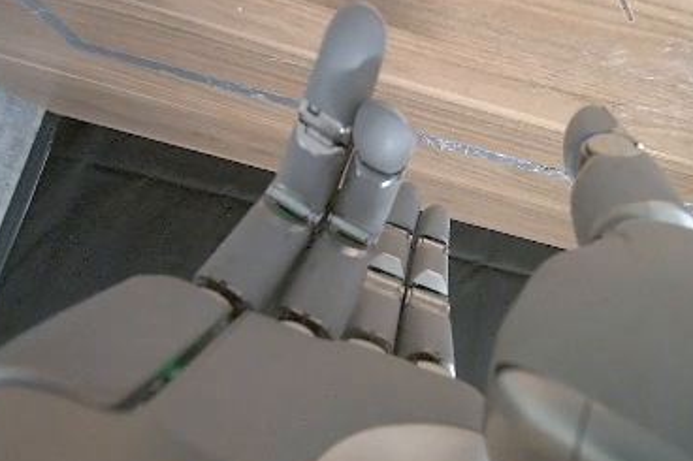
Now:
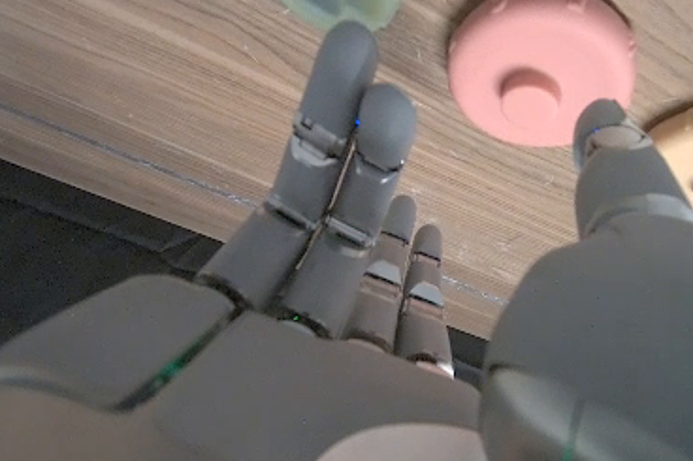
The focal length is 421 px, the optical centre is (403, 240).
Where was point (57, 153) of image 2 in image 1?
[159, 105]
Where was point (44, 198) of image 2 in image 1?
[156, 165]
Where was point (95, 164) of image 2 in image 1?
[200, 112]
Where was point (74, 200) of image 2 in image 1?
[185, 163]
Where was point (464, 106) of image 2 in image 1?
out of view
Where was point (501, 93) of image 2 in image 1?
out of view
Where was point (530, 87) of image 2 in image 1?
out of view
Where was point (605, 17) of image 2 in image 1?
out of view
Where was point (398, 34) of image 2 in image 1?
out of view
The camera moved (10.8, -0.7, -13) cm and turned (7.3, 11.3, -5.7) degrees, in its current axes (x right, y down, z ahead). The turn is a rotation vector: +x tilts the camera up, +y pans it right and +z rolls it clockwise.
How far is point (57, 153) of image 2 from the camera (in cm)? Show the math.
Same point in image 1: (159, 105)
Lens distortion: small, but non-square pixels can throw off triangulation
Depth by eye ≈ 54.4 cm
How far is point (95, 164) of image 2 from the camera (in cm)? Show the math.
Same point in image 1: (200, 112)
Lens distortion: small, but non-square pixels can throw off triangulation
Depth by eye ≈ 54.3 cm
